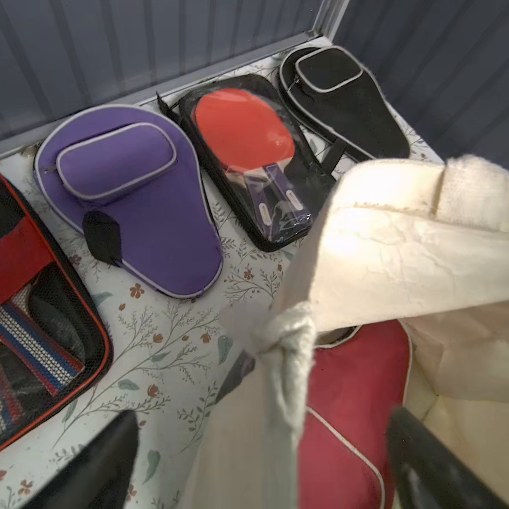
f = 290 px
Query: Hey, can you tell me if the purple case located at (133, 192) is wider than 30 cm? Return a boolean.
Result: False
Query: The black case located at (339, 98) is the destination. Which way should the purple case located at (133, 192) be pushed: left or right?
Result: Right.
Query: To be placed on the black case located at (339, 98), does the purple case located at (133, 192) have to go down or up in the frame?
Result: Up.
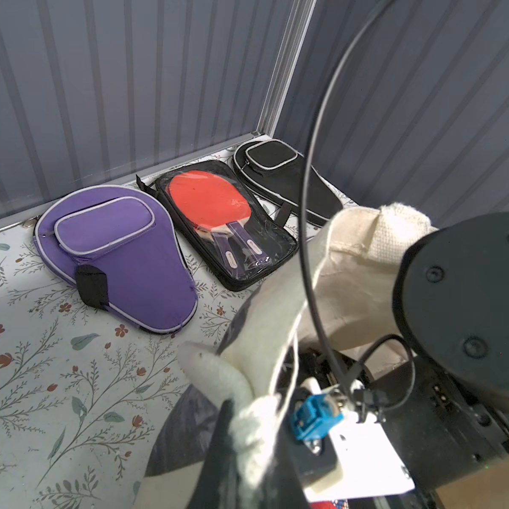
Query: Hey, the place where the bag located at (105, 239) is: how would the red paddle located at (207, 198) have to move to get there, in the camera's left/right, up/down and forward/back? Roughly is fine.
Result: Left by 14 cm / down by 8 cm / back by 10 cm.
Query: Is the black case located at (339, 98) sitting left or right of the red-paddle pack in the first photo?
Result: Right.
